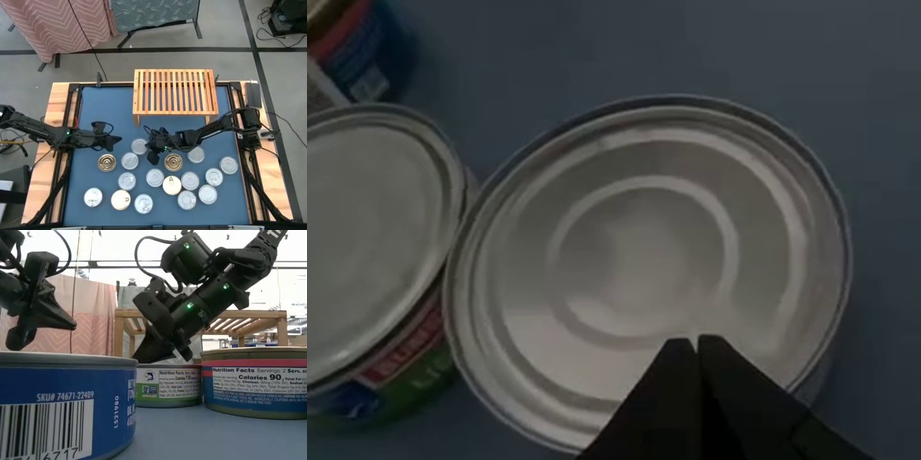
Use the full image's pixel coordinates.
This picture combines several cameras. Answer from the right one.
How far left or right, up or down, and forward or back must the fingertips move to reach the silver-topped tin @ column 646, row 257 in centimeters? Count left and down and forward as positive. (0.7, -0.9, 3.1)
